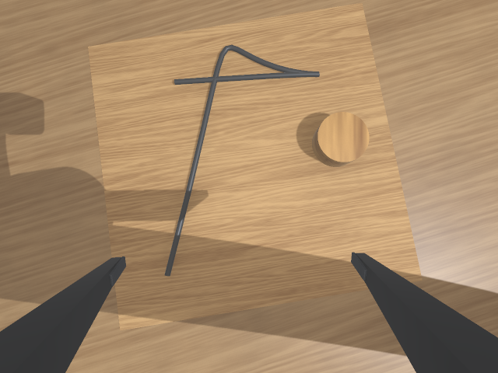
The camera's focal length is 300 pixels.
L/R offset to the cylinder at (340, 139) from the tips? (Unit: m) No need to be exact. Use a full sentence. Lining my fingers up with the cylinder at (340, 139) takes a sideways move of 0.08 m right.
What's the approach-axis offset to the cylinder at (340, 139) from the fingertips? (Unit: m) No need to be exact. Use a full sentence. Along the gripper's pointing direction, the cylinder at (340, 139) lies ahead of the fingertips by 0.13 m.
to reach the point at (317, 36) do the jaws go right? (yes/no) Yes.
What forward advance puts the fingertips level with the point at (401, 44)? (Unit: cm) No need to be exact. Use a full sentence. Moving straight along its axis, the tool tip reaches the level of the point at (401, 44) after 19 cm.
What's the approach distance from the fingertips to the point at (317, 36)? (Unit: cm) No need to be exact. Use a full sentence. The axial distance from the jaws to the point at (317, 36) is 20 cm.
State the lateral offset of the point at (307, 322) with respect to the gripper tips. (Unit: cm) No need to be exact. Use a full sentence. The lateral move that lines the hand up with the point at (307, 322) is 6 cm right.
